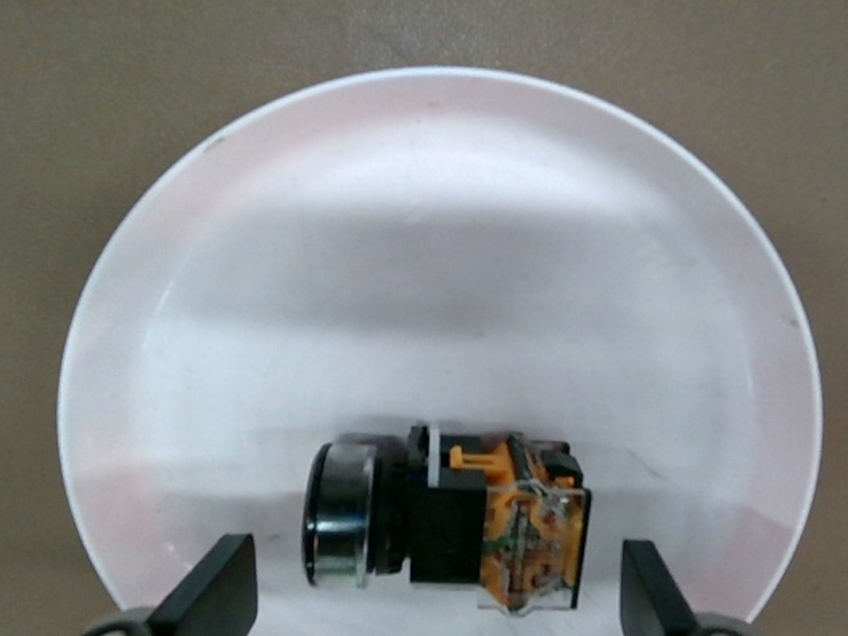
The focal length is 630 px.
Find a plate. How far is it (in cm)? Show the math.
Location: (449, 261)
Endpoints: (58, 390), (819, 390)
Span in pixels = 819 - 58 = 761 px
Physical span ≈ 17.8 cm
Depth = focal length * physical span / span in pixels = 630 * 17.8 / 761 = 14.7 cm
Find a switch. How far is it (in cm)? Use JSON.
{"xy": [449, 514], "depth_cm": 14.5}
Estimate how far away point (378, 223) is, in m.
0.15
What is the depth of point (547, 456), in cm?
15.9
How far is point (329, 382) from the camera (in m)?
0.16
